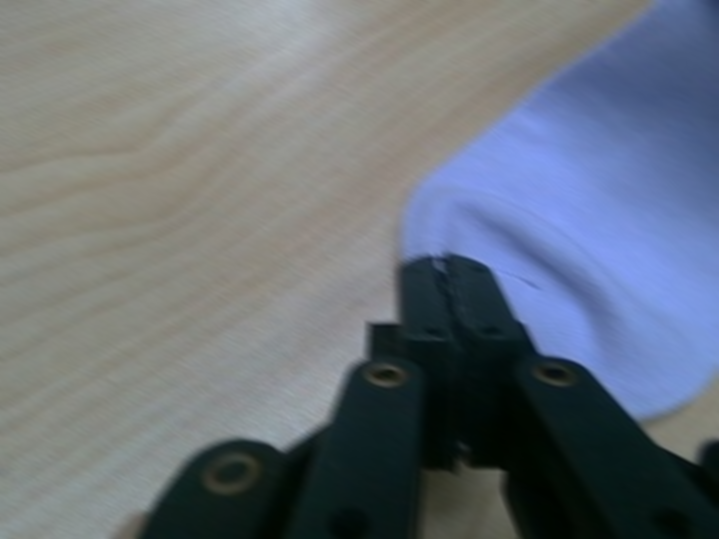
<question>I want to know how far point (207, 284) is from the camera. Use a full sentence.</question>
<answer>From the viewpoint of this photo, point (207, 284) is 11.6 centimetres away.</answer>
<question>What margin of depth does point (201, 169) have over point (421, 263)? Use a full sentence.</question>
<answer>With point (421, 263) set to zero depth, point (201, 169) sits at 3.5 centimetres.</answer>
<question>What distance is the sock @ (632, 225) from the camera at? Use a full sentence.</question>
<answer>The depth of the sock @ (632, 225) is 11.2 centimetres.</answer>
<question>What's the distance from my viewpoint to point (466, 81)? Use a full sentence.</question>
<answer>Point (466, 81) appears at a camera distance of 15.3 centimetres.</answer>
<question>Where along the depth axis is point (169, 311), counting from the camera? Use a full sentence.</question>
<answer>The distance from the camera to point (169, 311) comes out to 11.2 centimetres.</answer>
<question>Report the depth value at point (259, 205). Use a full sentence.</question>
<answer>The distance from the camera to point (259, 205) comes out to 12.7 centimetres.</answer>
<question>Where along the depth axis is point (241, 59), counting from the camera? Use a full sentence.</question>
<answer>The depth of point (241, 59) is 15.3 centimetres.</answer>
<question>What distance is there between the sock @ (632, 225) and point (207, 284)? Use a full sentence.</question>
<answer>In the real scene, the sock @ (632, 225) and point (207, 284) are separated by 10.1 centimetres, point to point.</answer>
